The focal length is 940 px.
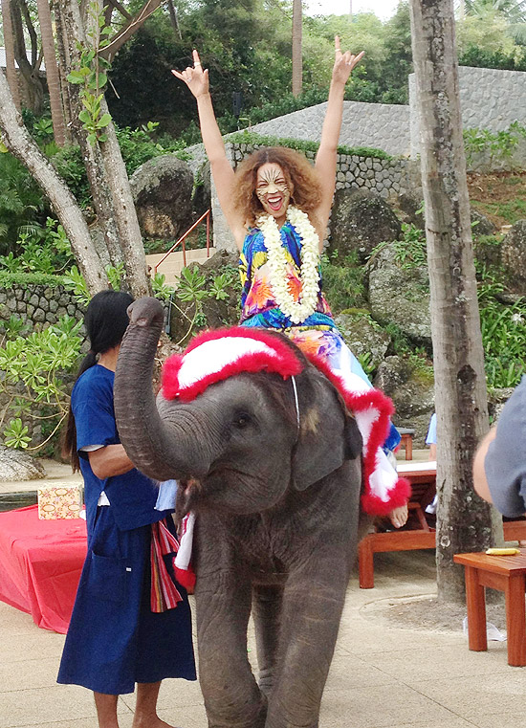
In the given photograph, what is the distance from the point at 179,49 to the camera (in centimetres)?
2805

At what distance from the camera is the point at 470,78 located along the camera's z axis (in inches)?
874

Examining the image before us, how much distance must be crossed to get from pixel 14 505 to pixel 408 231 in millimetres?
11612

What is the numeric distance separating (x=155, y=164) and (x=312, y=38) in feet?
57.0

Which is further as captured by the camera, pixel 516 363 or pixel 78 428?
pixel 516 363

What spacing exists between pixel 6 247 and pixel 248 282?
53.2 ft

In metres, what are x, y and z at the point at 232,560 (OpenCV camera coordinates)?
(-0.10, 0.67, 3.23)

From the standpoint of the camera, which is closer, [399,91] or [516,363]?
[516,363]

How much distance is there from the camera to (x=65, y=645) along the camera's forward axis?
356 centimetres

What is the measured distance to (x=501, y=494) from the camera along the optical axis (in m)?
1.61

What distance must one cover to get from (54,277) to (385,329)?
6.16 metres

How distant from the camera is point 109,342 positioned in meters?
3.63

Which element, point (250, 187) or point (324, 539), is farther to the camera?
point (250, 187)

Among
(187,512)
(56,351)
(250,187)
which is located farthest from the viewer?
(56,351)

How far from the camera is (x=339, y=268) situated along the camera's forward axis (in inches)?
741

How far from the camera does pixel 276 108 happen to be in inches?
1023

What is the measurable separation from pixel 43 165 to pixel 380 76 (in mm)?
24792

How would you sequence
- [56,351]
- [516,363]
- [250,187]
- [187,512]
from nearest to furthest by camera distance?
[187,512] → [250,187] → [56,351] → [516,363]

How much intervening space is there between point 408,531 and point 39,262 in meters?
13.2

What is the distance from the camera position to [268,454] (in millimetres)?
2914

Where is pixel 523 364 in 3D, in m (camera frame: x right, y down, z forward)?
(4.54, 0.00, 16.38)

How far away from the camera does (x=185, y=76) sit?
4340 mm

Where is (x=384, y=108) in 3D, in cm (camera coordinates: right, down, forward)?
(300, -629, 2317)
